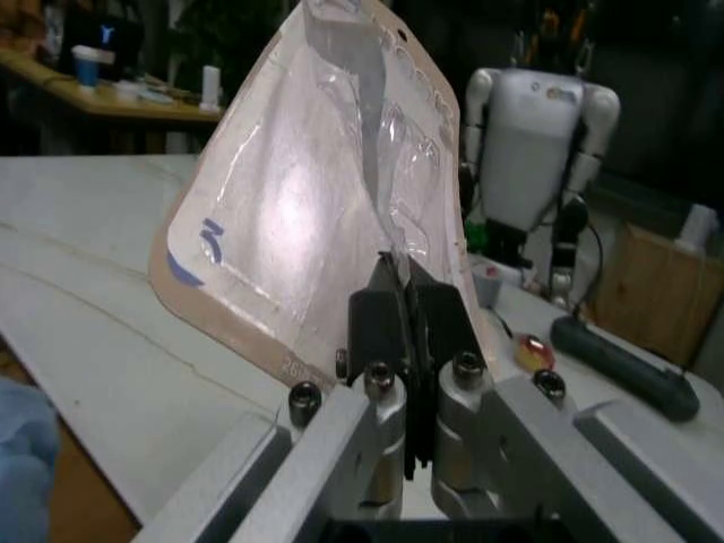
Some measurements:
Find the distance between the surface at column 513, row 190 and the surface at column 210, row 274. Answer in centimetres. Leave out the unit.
89.2
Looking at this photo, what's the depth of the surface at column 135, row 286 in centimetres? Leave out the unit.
50.4
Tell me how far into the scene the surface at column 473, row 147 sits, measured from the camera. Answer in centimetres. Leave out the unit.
101.5
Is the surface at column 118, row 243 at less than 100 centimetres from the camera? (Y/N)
Y
